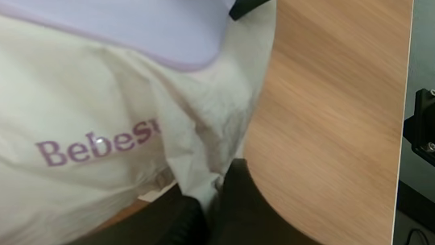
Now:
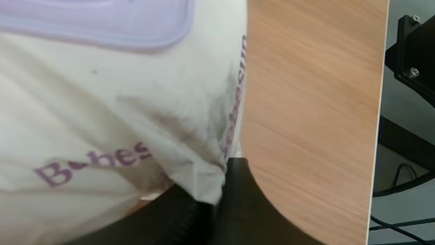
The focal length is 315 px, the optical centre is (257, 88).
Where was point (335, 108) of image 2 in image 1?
[355, 180]
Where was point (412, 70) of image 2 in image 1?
[430, 145]
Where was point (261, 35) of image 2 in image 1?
[287, 103]
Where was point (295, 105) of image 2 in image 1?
[316, 174]
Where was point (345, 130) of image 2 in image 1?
[365, 204]
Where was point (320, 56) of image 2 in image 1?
[341, 127]
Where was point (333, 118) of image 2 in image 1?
[353, 191]
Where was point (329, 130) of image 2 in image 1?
[348, 202]
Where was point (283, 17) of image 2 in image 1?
[309, 86]
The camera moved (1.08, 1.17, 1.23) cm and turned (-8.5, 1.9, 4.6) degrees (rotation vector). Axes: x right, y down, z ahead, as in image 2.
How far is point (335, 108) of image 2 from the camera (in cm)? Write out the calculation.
In image 1: (355, 180)
Lens distortion: small
With the camera's turn undone = (355, 180) rotated by (8.5, -1.9, -4.6) degrees = (346, 123)
Disparity in y = 123 − 108 = 15 px
Pixels from centre = 123 − 88 = 35 px
Depth = (focal length × move down − pixels from centre × move ahead) / disparity = (315 × 1.17 − 35 × 1.23) / 15 = (368.55 − 43.05) / 15 = 325.5 / 15 = 21.7 cm
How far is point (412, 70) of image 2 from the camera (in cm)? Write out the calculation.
In image 1: (430, 145)
Lens distortion: small
With the camera's turn undone = (430, 145) rotated by (8.5, -1.9, -4.6) degrees = (417, 84)
Disparity in y = 84 − 70 = 14 px
Pixels from centre = 84 − 88 = -4 px
Depth = (focal length × move down − pixels from centre × move ahead) / disparity = (315 × 1.17 − (-4) × 1.23) / 14 = (368.55 − (-4.92)) / 14 = 373.47 / 14 = 26.7 cm
